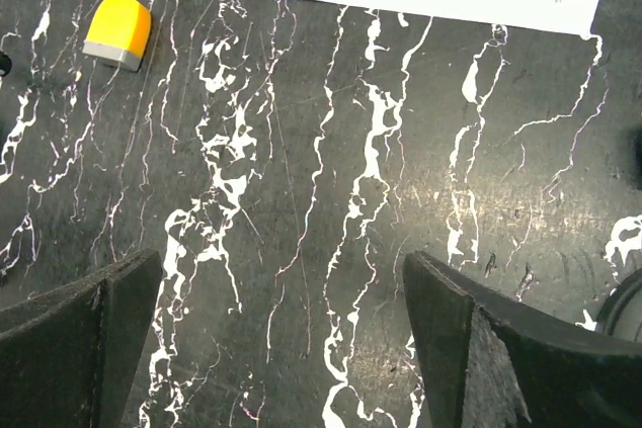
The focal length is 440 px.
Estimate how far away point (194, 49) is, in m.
0.341
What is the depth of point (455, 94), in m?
0.279
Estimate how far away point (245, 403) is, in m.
0.300
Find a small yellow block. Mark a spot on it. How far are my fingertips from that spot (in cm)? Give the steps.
Where the fingertips would meet: pixel (279, 260), depth ≈ 14.9 cm
Small yellow block: pixel (117, 33), depth ≈ 33.7 cm
Forward = object depth − fingertip depth = 33.7 − 14.9 = 18.8 cm
Right of the fingertips ≈ -13.5 cm
Down from the fingertips ≈ -15.2 cm
Straight-line distance = √(forward² + right² + down²) = √(18.8² + (-13.5)² + (-15.2)²) = 27.7 cm
